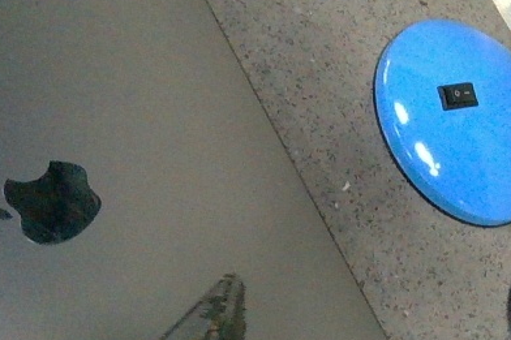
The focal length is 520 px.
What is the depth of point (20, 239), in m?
0.187
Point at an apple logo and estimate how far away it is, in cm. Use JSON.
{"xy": [56, 206], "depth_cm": 19.6}
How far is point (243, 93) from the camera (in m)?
0.254
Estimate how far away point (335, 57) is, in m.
0.303
